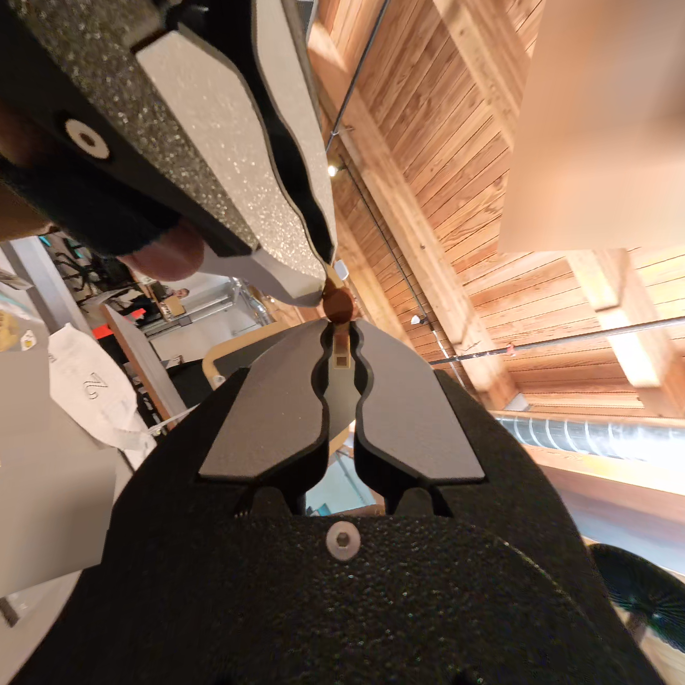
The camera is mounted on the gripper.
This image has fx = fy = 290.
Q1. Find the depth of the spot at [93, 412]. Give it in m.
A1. 0.377 m

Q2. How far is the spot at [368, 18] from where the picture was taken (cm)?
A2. 249.6 cm

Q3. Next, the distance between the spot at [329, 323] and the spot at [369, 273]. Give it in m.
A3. 4.067 m

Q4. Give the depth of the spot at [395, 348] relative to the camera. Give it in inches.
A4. 4.2 in

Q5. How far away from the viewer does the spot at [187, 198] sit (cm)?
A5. 6.0 cm

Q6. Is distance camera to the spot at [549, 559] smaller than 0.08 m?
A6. Yes

